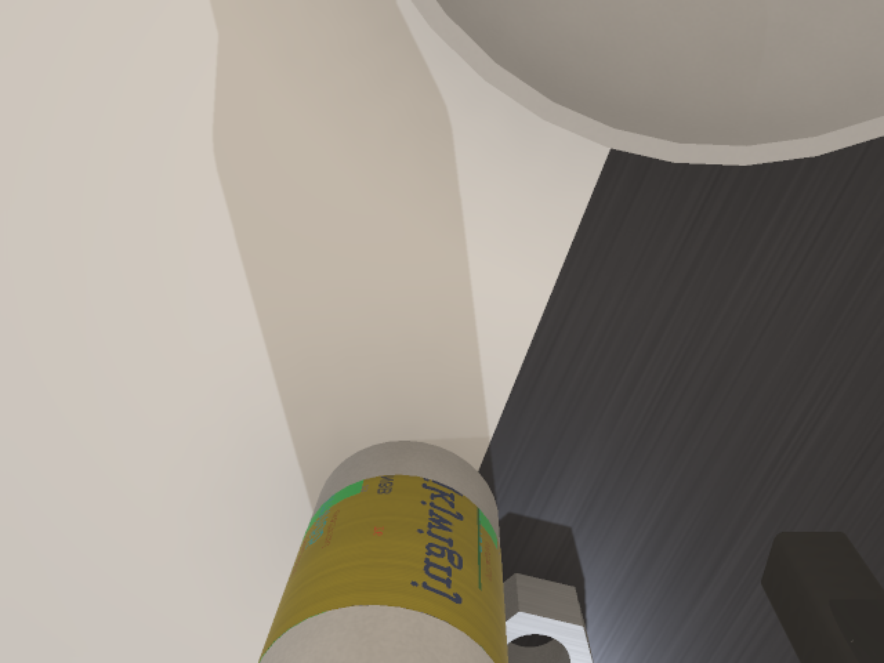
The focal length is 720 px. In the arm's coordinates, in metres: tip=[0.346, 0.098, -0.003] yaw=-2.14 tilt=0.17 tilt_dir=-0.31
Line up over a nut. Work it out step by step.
Nut: pixel (544, 616)
Spot straight below the gripper: (403, 360)
Offset right in the picture ~ 0.032 m
Offset up in the picture ~ -0.056 m
Picture right, in the arm's axes = (cos(yaw), sin(yaw)) = (cos(-2.14), sin(-2.14)) = (-0.539, -0.842)
Picture up, in the arm's axes = (-sin(yaw), cos(yaw)) = (0.842, -0.539)
Move = offset right * picture right + offset up * picture up = 0.032 * (-0.539, -0.842) + (-0.056) * (0.842, -0.539) = (-0.064, 0.003) m
Goal = tip + move = (0.346, 0.098) + (-0.064, 0.003) = (0.282, 0.101) m
Length of the move = sqrt((-0.064)**2 + 0.003**2) = 0.064 m
Lined up to begin with (within 0.02 m)? 0.064 >= 0.02, so no
